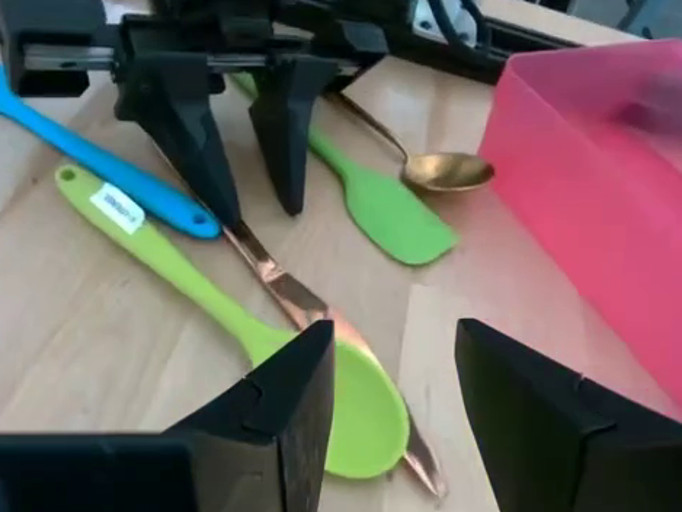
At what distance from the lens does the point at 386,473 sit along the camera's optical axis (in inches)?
7.00

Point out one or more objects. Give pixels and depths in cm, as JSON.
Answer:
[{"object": "blue spatula", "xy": [41, 117], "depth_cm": 25.0}]

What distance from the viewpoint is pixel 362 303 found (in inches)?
8.76

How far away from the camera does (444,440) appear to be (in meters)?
0.190

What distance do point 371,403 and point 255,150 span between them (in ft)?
0.531

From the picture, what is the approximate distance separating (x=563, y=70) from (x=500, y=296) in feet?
0.493

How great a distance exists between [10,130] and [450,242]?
23.9 centimetres

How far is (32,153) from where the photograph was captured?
0.789 ft

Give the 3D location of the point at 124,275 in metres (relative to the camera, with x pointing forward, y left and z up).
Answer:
(0.208, 0.095, -0.009)

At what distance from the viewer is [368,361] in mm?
190

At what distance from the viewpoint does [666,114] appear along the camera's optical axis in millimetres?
347

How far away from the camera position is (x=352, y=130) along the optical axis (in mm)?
301

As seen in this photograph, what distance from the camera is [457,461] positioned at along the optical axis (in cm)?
18.6

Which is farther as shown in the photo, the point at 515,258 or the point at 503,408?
the point at 515,258

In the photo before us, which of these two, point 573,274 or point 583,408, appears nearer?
point 583,408

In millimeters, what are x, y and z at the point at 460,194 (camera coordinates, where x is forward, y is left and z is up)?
(283, -72, 37)

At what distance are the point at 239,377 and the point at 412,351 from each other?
7.7cm

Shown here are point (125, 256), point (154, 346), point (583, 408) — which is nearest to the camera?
point (583, 408)
